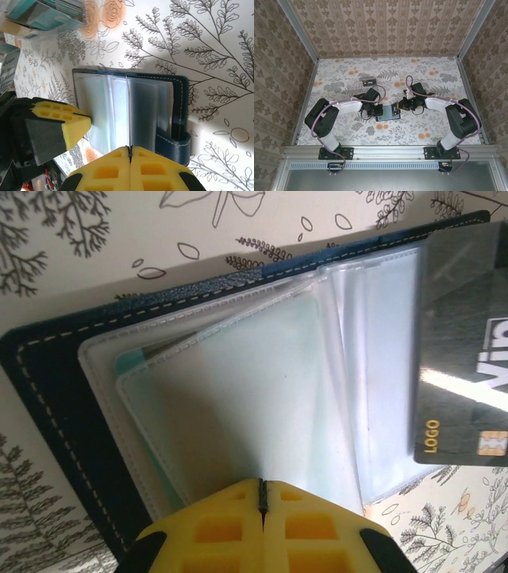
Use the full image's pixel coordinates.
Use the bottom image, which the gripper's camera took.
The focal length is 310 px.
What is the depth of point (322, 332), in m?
0.089
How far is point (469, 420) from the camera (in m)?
0.112
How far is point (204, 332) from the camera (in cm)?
7.4
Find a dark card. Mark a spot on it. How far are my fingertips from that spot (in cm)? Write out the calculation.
Where the fingertips would meet: at (262, 495), depth ≈ 9.4 cm
Dark card: at (460, 346), depth ≈ 10.3 cm
Ahead = object depth - fingertip depth = 10.3 - 9.4 = 0.9 cm
Right of the fingertips ≈ 6.6 cm
Down from the fingertips ≈ -4.6 cm
Total distance = √(ahead² + right² + down²) = √(0.9² + 6.6² + (-4.6)²) = 8.1 cm
